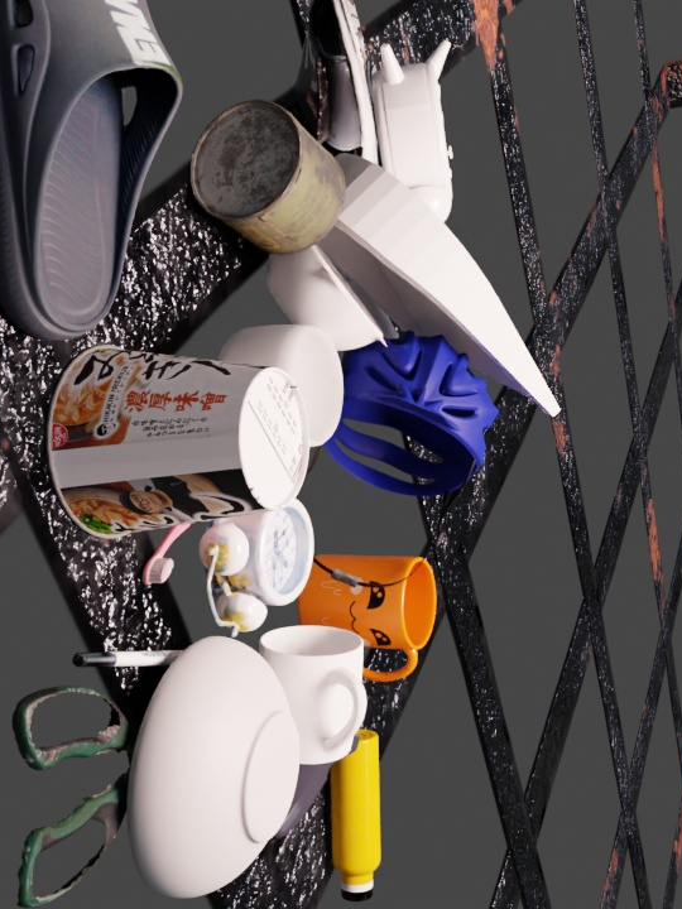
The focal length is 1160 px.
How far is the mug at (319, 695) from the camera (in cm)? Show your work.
Endpoints: (312, 625), (312, 766)
True span: about 10.8 cm
Span in pixels = 766 - 625 = 141 px
Distance from the camera = focal length * true span / span in pixels = 1160 * 10.8 / 141 = 88.9 cm
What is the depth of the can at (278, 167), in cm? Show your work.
Endpoints: (202, 133), (334, 223)
True span: about 11.6 cm
Span in pixels = sqrt((334 - 202)^2 + (223 - 133)^2) = 160 px
Distance from the camera = focal length * true span / span in pixels = 1160 * 11.6 / 160 = 84.1 cm
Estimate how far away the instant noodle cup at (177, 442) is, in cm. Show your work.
Endpoints: (46, 438), (307, 438)
True span: about 16.2 cm
Span in pixels = 307 - 46 = 261 px
Distance from the camera = focal length * true span / span in pixels = 1160 * 16.2 / 261 = 72.0 cm
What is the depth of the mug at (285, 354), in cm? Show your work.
Endpoints: (233, 334), (334, 432)
True span: about 10.8 cm
Span in pixels = sqrt((334 - 233)^2 + (432 - 334)^2) = 141 px
Distance from the camera = focal length * true span / span in pixels = 1160 * 10.8 / 141 = 88.9 cm
